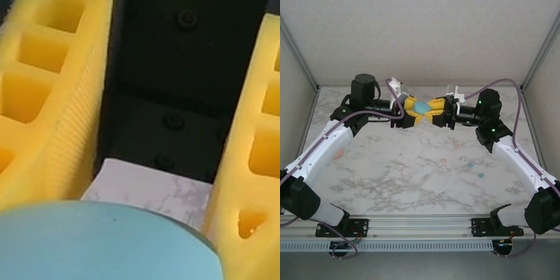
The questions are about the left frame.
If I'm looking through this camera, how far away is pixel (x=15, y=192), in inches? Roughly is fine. 4
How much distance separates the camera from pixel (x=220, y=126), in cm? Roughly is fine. 16
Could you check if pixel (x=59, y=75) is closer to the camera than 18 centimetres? yes
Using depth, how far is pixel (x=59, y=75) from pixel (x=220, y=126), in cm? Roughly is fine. 6
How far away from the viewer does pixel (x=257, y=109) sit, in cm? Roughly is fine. 11
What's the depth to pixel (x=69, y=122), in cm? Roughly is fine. 11
